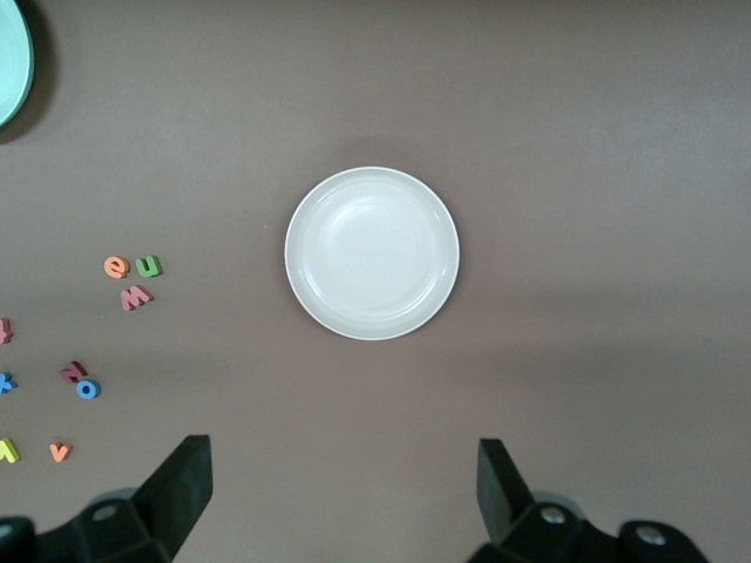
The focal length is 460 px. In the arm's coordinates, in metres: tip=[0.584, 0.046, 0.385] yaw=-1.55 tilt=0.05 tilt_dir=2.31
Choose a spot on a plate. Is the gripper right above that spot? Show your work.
Plate: at (371, 245)
Spot straight below the gripper: (379, 284)
Gap right in the picture ≈ -0.009 m
Gap up in the picture ≈ 0.047 m
Picture right, in the arm's axes = (cos(yaw), sin(yaw)) = (cos(-1.55), sin(-1.55)) = (0.021, -1.000)
Picture up, in the arm's axes = (-sin(yaw), cos(yaw)) = (1.000, 0.021)
Move = gap right * picture right + gap up * picture up = -0.009 * (0.021, -1.000) + 0.047 * (1.000, 0.021) = (0.047, 0.010) m
Goal = tip + move = (0.584, 0.046) + (0.047, 0.010) = (0.631, 0.056) m
Length of the move = sqrt(0.047^2 + 0.010^2) = 0.048 m
Lined up (within 0.02 m)? 0.048 >= 0.02, so no
